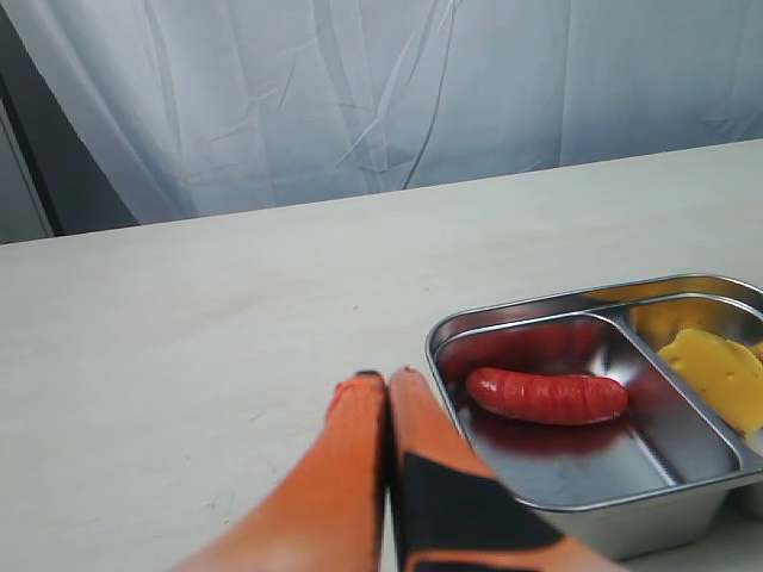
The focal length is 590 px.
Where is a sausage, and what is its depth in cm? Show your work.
Location: (554, 399)
Edges: (469, 391), (626, 404)
Size in pixels = sqrt((626 - 469)**2 + (404 - 391)**2) = 158 px
Physical size ~ 9.2 cm
Distance = focal length * physical size / size in pixels = 590 * 9.2 / 158 = 34.4 cm
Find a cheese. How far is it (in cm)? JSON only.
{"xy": [721, 370], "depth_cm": 33.7}
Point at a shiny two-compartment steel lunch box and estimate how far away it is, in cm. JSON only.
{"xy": [684, 464], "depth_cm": 31.2}
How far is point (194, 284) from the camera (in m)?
0.54
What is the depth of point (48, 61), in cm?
65.5
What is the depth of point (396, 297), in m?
0.50
